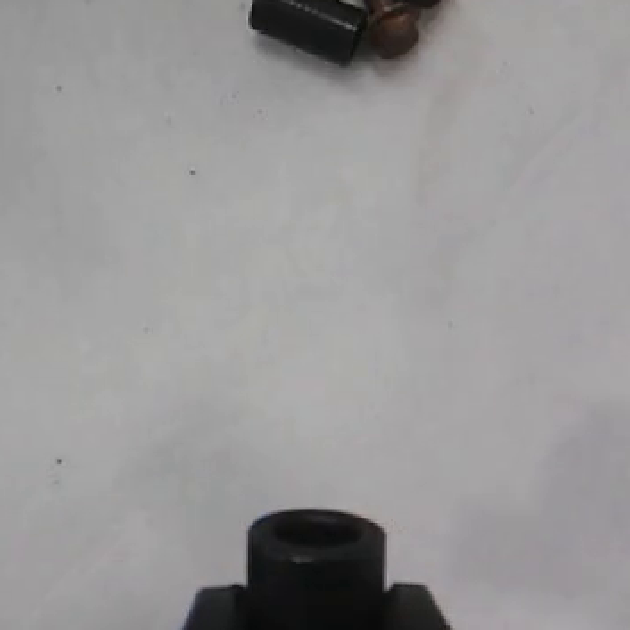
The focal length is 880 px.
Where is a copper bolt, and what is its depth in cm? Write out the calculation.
Location: (393, 22)
Edge pixels: (371, 25), (417, 20)
Size in pixels = sqrt((417 - 371)**2 + (25 - 20)**2) = 46 px
Real size ~ 1.4 cm
Distance from the camera = focal length * real size / size in pixels = 880 * 1.4 / 46 = 26.8 cm
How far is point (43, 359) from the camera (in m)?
0.293
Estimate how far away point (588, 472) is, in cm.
29.2
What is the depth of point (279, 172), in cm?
29.1
